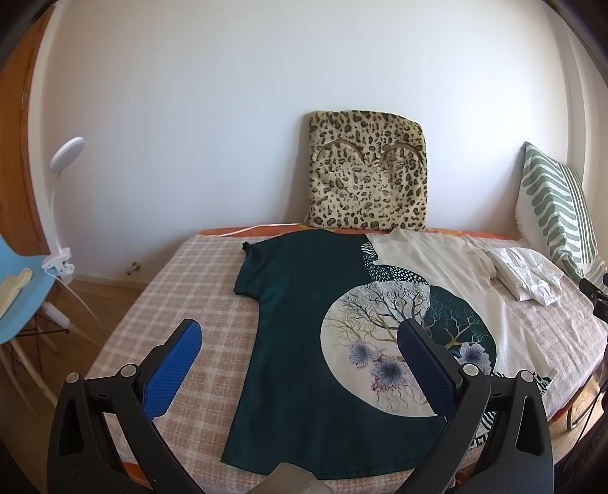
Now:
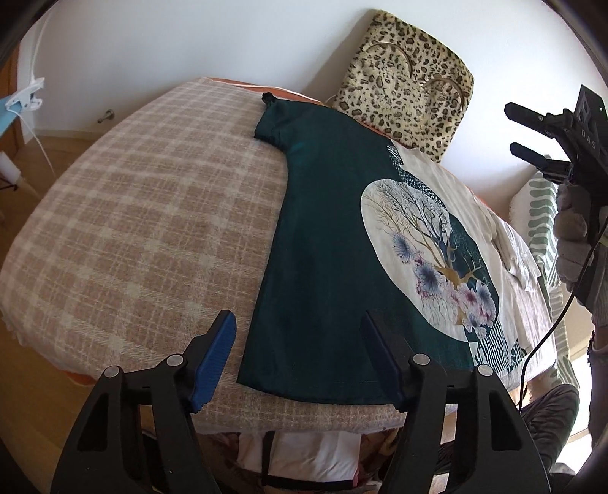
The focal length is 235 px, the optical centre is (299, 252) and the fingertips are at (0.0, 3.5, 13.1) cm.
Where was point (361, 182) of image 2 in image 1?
[325, 305]
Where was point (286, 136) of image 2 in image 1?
[258, 287]
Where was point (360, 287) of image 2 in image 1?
[311, 399]
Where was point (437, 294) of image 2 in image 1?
[399, 383]
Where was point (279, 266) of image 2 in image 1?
[248, 395]
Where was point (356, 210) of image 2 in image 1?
[315, 335]
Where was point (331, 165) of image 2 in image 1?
[297, 300]
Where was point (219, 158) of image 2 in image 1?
[211, 320]
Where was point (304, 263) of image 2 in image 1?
[266, 390]
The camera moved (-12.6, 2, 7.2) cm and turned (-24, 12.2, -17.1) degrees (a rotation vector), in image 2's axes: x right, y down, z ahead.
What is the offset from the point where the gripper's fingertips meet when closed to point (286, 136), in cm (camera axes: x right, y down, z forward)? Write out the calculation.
In image 1: (258, 287)
Lens distortion: small
Corrected for the turn = (258, 287) rotated by (24, -12.2, 17.1) degrees = (207, 163)
Parallax in x = 207 − 286 = -79 px
Pixels from centre = 207 − 299 = -92 px
Depth = (focal length × move right − pixels from centre × move ahead) ÷ parallax = (235 × (-12.6) − (-92) × 7.2) ÷ (-79) = (-2961 − (-662.4)) ÷ (-79) = -2298.6 ÷ (-79) = 29.1 cm
Right of the camera ≈ -1.8 cm
Down from the camera ≈ -15.6 cm
From the fingertips = (right, down, depth) − fingertips = (-1.8, -15.6, 29.1) − (0.0, 3.5, 13.1) = (-1.8, -19.1, 16.0) cm
Between the fingers? no
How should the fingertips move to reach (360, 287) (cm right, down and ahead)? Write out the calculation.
In image 1: (311, 399)
Lens distortion: large, but it mostly cancels out here
Corrected for the turn = (311, 399) rotated by (24, -12.2, 17.1) degrees = (237, 279)
Parallax in x = 237 − 360 = -123 px
Pixels from centre = 237 − 299 = -62 px
Depth = (focal length × move right − pixels from centre × move ahead) ÷ parallax = (235 × (-12.6) − (-62) × 7.2) ÷ (-123) = (-2961 − (-446.4)) ÷ (-123) = -2514.6 ÷ (-123) = 20.4 cm
Right of the camera ≈ 5.4 cm
Down from the camera ≈ 3.2 cm
From the fingertips = (right, down, depth) − fingertips = (5.4, 3.2, 20.4) − (0.0, 3.5, 13.1) = (5.4, -0.3, 7.3) cm
Between the fingers? no
